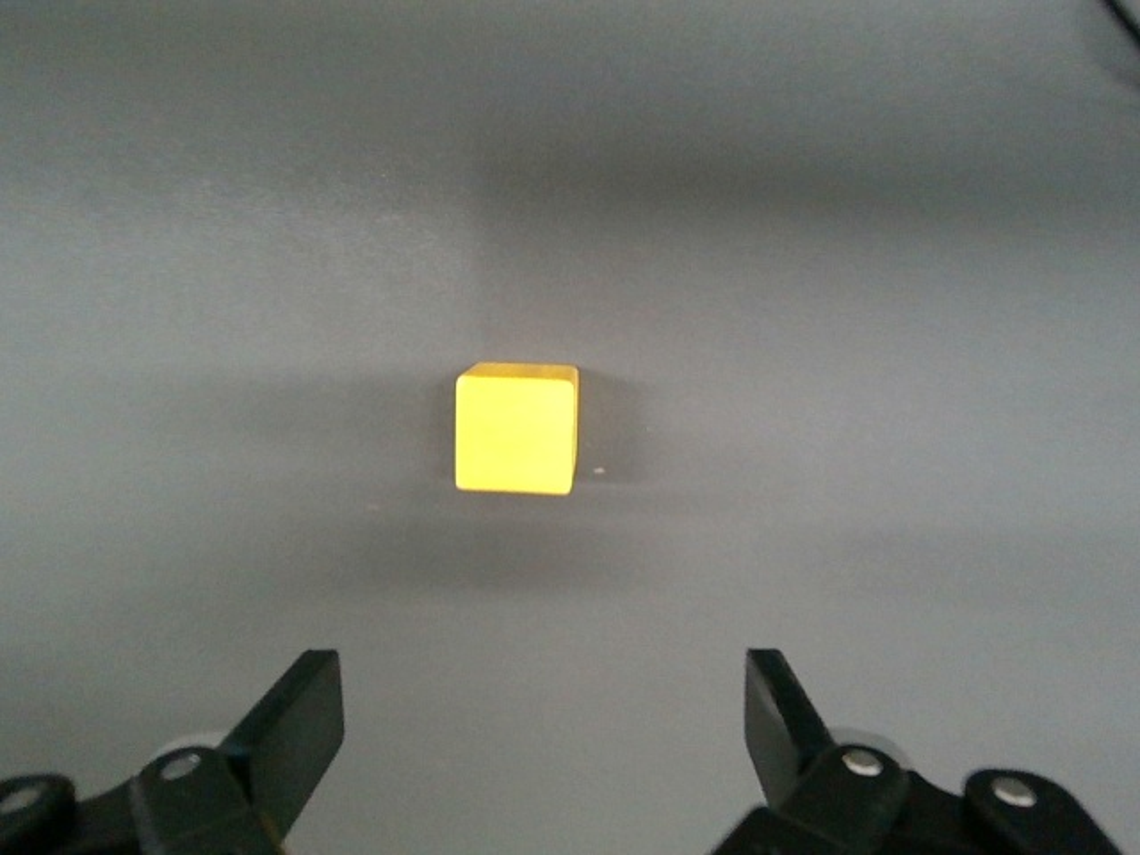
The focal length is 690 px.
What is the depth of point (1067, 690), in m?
0.365
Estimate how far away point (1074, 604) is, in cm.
35.4
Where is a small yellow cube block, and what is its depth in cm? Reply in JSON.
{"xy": [517, 410], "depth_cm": 29.0}
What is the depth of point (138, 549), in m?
0.364
